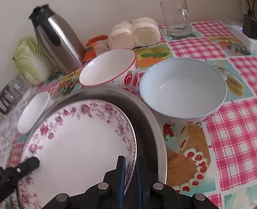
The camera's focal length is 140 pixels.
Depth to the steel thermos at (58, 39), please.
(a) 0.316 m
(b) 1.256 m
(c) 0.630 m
a
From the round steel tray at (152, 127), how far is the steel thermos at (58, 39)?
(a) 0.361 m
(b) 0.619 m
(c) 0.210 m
a
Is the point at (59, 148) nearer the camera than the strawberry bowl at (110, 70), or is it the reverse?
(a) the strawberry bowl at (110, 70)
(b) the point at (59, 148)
b
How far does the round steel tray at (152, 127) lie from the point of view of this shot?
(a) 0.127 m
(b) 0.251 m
a
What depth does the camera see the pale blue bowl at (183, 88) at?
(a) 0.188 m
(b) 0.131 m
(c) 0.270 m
a
